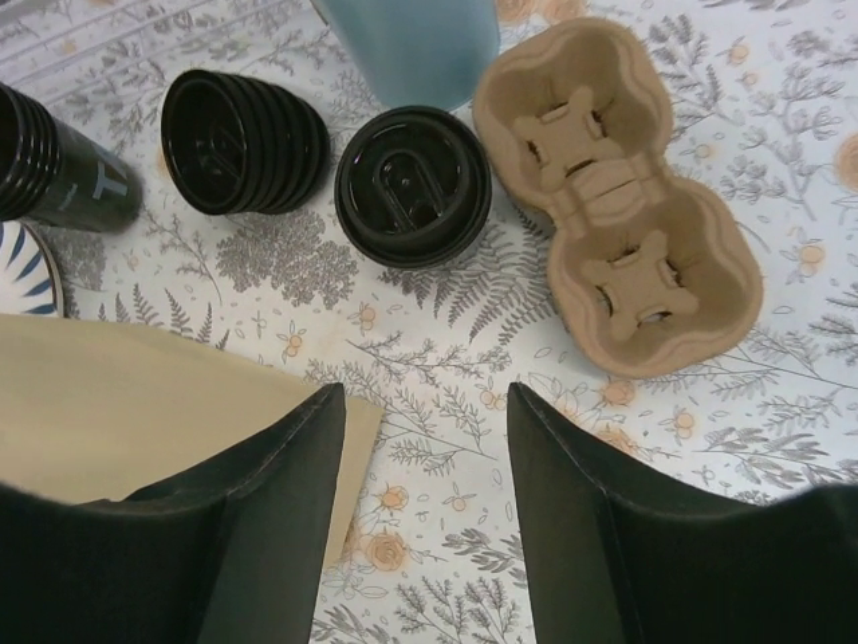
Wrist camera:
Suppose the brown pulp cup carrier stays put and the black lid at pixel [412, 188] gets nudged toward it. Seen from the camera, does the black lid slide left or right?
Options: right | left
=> right
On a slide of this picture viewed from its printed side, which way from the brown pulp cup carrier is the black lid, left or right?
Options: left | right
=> left
